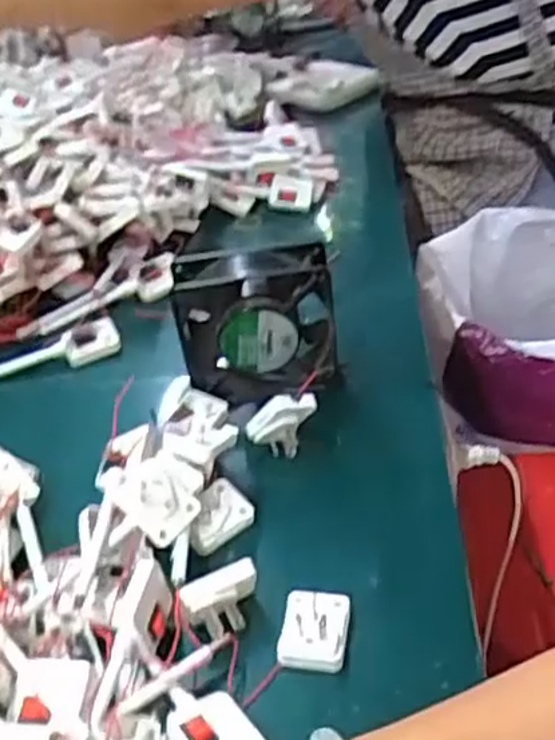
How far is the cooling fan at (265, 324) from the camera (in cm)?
66.8
